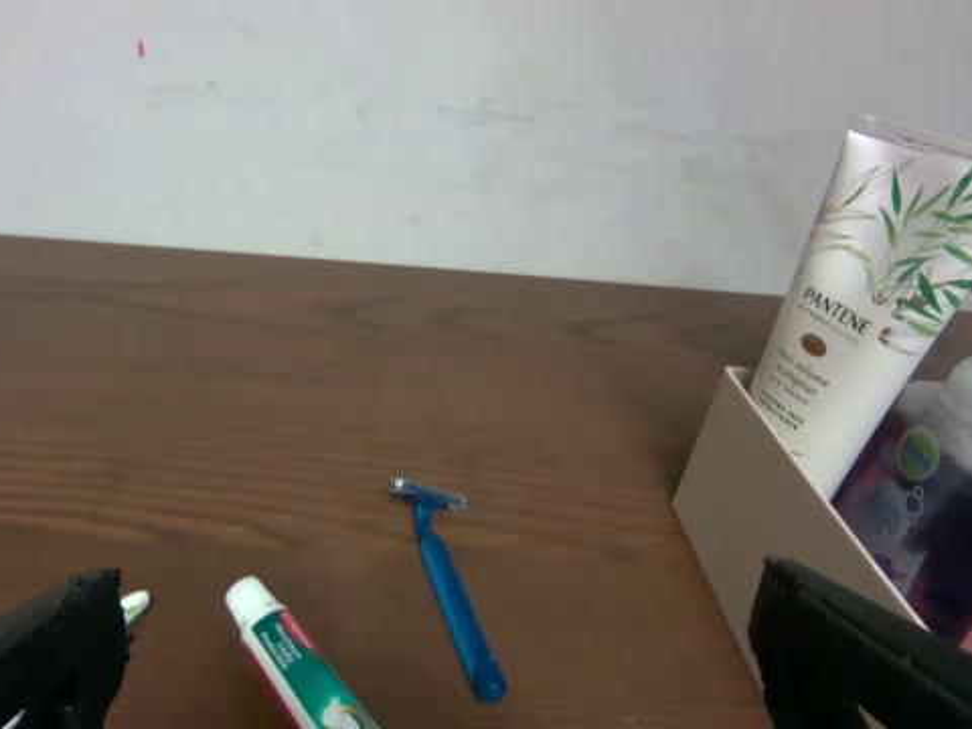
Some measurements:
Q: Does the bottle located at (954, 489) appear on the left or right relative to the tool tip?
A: right
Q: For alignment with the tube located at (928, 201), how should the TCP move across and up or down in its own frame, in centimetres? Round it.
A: right by 18 centimetres; up by 2 centimetres
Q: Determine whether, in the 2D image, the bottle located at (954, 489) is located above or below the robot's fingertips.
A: above
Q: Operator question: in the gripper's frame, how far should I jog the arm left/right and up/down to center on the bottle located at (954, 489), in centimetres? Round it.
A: right by 21 centimetres; down by 8 centimetres
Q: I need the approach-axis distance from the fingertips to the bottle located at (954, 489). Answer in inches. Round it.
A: approx. 5 inches
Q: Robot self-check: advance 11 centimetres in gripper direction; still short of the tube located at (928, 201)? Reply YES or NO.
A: YES
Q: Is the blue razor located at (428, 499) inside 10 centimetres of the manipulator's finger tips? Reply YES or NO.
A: NO
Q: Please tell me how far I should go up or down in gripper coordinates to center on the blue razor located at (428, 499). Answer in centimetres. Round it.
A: down by 15 centimetres
